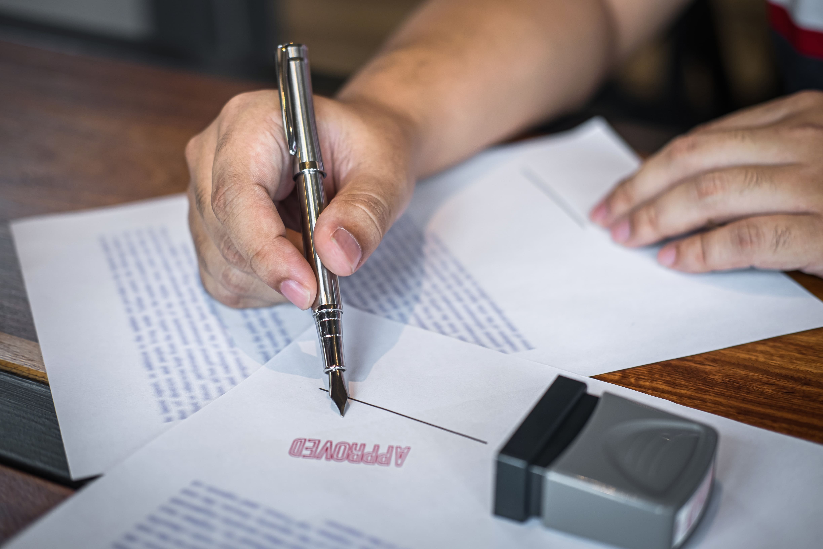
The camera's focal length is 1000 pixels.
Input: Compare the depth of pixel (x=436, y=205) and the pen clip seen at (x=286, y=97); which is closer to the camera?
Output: The pen clip seen at (x=286, y=97).
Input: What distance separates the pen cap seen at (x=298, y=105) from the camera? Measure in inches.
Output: 12.4 in.
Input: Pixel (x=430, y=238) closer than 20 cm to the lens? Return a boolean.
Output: False
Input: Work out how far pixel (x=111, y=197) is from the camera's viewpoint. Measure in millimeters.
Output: 388 mm.
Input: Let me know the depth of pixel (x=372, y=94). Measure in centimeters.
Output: 38.4 cm.
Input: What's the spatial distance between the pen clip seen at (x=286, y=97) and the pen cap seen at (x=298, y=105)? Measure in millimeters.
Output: 6 mm.
